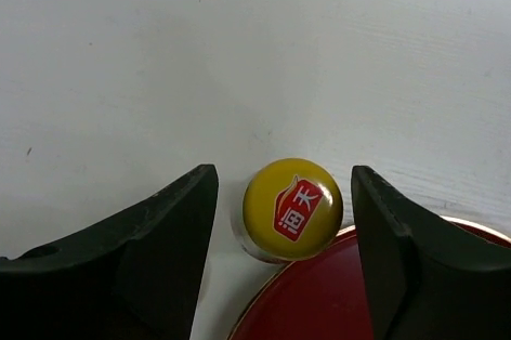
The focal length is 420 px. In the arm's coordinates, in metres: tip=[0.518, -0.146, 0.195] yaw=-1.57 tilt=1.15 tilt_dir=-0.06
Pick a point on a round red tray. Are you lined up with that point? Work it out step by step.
Round red tray: at (302, 330)
Going straight down, the gripper lands at: (282, 175)
Gap right in the picture ≈ 0.032 m
Gap up in the picture ≈ -0.084 m
Picture right, in the arm's axes = (cos(yaw), sin(yaw)) = (cos(-1.57), sin(-1.57)) = (0.001, -1.000)
Picture up, in the arm's axes = (-sin(yaw), cos(yaw)) = (1.000, 0.001)
Move = gap right × picture right + gap up × picture up = 0.032 × (0.001, -1.000) + (-0.084) × (1.000, 0.001) = (-0.084, -0.032) m
Target = tip + move = (0.518, -0.146) + (-0.084, -0.032) = (0.434, -0.178) m
Distance to move = √((-0.084)² + (-0.032)²) = 0.090 m
Lined up (within 0.02 m)? 0.090 ≥ 0.02, so no
